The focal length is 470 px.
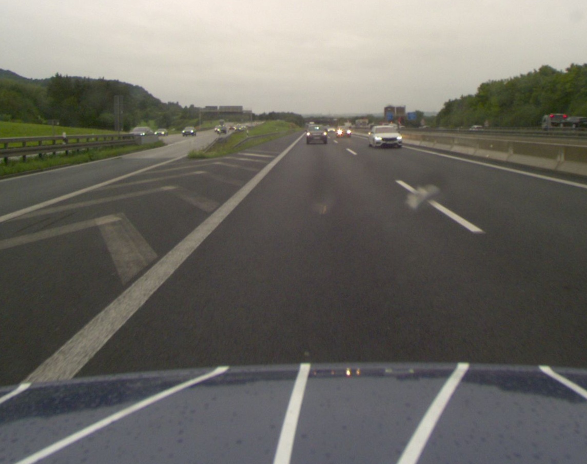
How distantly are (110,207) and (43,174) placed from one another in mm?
9724

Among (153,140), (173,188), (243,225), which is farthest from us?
(153,140)

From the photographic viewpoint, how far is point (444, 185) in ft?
39.8

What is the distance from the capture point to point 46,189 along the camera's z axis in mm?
13624

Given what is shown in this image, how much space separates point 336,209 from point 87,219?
470cm

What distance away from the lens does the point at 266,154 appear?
2614 centimetres

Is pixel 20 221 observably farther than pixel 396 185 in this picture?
No

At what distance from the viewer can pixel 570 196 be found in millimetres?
10002

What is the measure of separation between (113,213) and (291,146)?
85.5ft

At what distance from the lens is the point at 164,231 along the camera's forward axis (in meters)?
7.88

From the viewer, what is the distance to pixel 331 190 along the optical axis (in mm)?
11792

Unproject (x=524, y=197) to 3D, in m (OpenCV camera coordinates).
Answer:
(4.95, -0.76, 9.95)

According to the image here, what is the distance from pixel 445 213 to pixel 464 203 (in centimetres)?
135

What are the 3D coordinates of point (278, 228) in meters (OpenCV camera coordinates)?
(-0.24, -0.11, 7.83)

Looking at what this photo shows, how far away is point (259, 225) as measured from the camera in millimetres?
8057

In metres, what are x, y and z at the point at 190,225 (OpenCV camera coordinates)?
(-1.78, -0.17, 8.30)

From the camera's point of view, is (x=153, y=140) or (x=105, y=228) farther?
(x=153, y=140)

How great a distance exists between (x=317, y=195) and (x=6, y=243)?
6.31m

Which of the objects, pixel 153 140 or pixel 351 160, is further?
pixel 153 140

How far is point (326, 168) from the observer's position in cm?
1756

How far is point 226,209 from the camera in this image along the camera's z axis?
9.65 m

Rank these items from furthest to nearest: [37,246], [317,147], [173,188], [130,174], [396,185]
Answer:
[317,147], [130,174], [173,188], [396,185], [37,246]

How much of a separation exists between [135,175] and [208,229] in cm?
987
